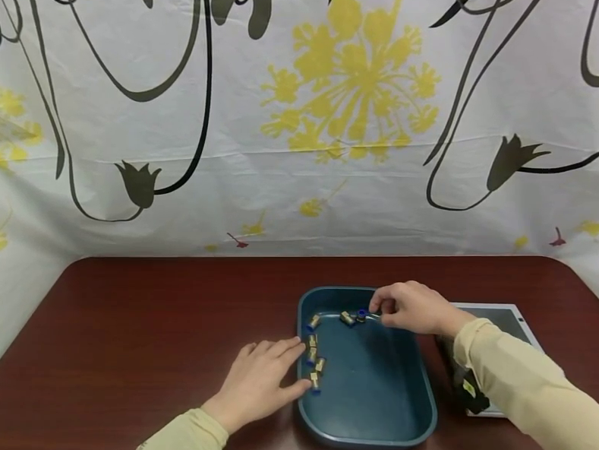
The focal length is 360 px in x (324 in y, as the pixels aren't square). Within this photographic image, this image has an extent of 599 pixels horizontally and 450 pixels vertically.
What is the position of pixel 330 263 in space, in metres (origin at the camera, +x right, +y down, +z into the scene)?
(0.062, 0.088, 0.768)

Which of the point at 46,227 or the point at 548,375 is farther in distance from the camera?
the point at 46,227

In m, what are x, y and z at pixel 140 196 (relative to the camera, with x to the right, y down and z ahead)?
(-0.264, -0.053, 0.580)

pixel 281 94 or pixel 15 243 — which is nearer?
pixel 281 94

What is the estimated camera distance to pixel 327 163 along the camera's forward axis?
0.562 m

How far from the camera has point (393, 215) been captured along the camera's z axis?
66.0cm

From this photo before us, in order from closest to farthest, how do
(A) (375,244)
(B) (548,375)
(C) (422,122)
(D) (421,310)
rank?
(B) (548,375)
(D) (421,310)
(C) (422,122)
(A) (375,244)

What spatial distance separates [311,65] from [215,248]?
1.391 ft

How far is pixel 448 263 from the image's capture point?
2.529ft

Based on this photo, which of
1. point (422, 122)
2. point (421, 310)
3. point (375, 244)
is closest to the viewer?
point (421, 310)

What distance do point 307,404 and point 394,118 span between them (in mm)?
456

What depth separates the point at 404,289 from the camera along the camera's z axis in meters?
0.479

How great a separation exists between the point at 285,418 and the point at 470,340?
264 mm

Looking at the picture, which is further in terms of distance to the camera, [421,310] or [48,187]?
[48,187]

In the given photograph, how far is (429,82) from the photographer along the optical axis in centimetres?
49.5

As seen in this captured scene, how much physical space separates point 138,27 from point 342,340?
563 mm

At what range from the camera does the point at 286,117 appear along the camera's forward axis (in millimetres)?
507

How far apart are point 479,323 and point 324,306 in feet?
0.810

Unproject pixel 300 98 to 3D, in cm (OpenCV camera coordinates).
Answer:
(0.0, -19.3, 49.2)

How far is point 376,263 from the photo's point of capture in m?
0.766

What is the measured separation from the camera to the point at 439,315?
1.456 feet

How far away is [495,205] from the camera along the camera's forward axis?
667mm

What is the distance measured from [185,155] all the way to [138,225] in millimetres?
203
